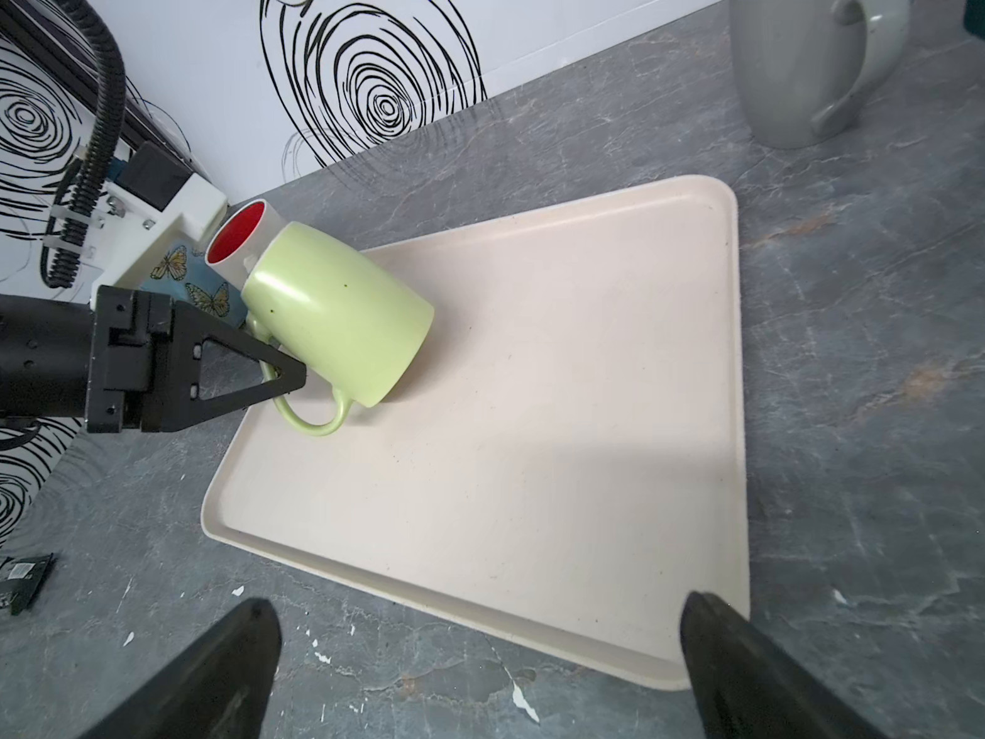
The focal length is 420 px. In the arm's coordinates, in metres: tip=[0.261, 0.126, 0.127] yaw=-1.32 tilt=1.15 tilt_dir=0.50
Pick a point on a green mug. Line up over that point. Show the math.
Green mug: at (337, 308)
Spot straight below the gripper: (604, 656)
Offset right in the image ≈ -0.113 m
Offset up in the image ≈ 0.163 m
Image right, in the arm's axes = (cos(yaw), sin(yaw)) = (cos(-1.32), sin(-1.32)) = (0.248, -0.969)
Image up, in the arm's axes = (-sin(yaw), cos(yaw)) = (0.969, 0.248)
Move = offset right * image right + offset up * image up = -0.113 * (0.248, -0.969) + 0.163 * (0.969, 0.248) = (0.130, 0.150) m
New position = tip + move = (0.261, 0.126) + (0.130, 0.150) = (0.391, 0.276) m
Length of the move = sqrt(0.130^2 + 0.150^2) = 0.198 m
Lined up before the move (within 0.02 m)? 0.198 >= 0.02, so no
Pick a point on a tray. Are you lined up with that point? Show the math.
Tray: at (540, 425)
Spot straight below the gripper: (604, 656)
Offset right in the image ≈ -0.021 m
Offset up in the image ≈ 0.110 m
Image right, in the arm's axes = (cos(yaw), sin(yaw)) = (cos(-1.32), sin(-1.32)) = (0.248, -0.969)
Image up, in the arm's axes = (-sin(yaw), cos(yaw)) = (0.969, 0.248)
Move = offset right * image right + offset up * image up = -0.021 * (0.248, -0.969) + 0.110 * (0.969, 0.248) = (0.101, 0.048) m
New position = tip + move = (0.261, 0.126) + (0.101, 0.048) = (0.362, 0.174) m
Length of the move = sqrt(0.101^2 + 0.048^2) = 0.112 m
Lined up (within 0.02 m)? 0.112 >= 0.02, so no
